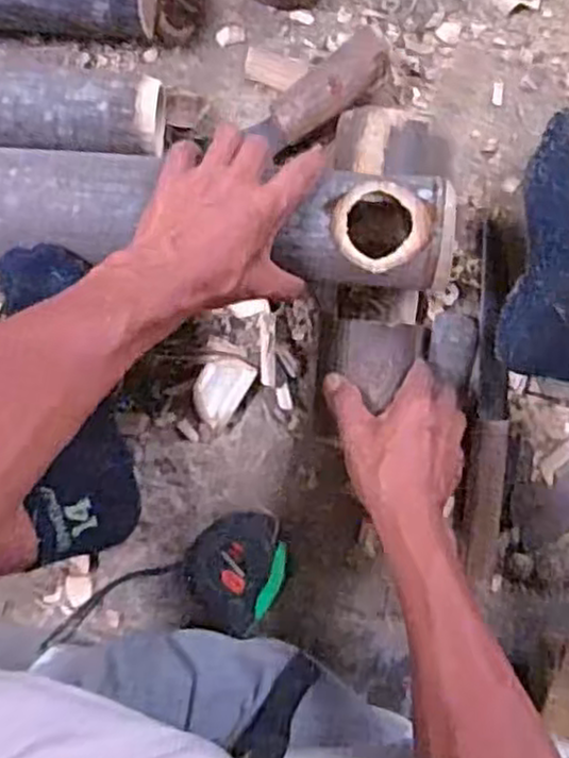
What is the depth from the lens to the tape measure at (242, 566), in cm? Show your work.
Edge pixels: (235, 512), (235, 637)
Real size across the view: about 10.2 cm
Size in the image = 637 - 512 = 125 px
Focal length: about 760 px
Distance from the camera = focal length * real size / size in the image = 760 * 10.2 / 125 = 62.0 cm
